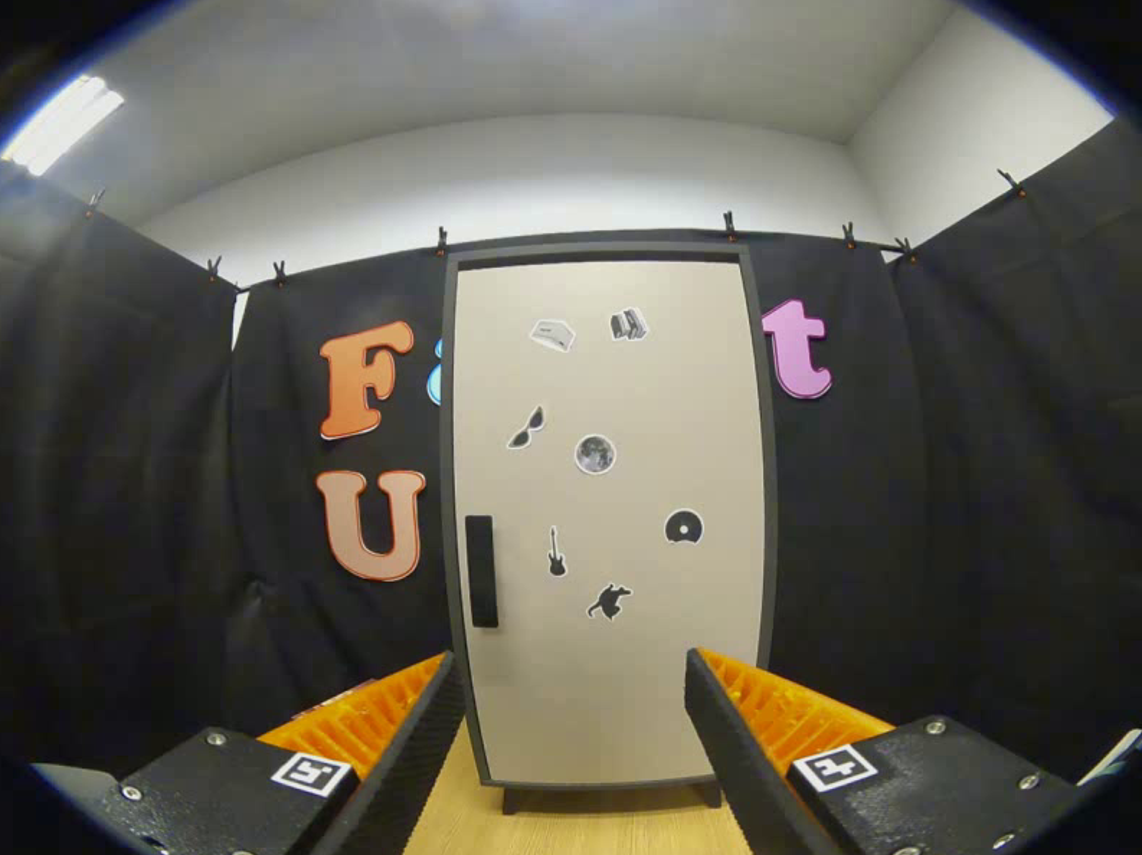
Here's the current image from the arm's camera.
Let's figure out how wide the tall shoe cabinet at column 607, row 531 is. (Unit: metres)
Best guess: 0.314 m.
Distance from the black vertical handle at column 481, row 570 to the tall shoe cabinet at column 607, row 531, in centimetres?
~12.9 cm
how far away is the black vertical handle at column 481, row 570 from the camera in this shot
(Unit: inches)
Approximately 17.3 in.
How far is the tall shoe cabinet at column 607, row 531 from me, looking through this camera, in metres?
Approximately 0.440 m.
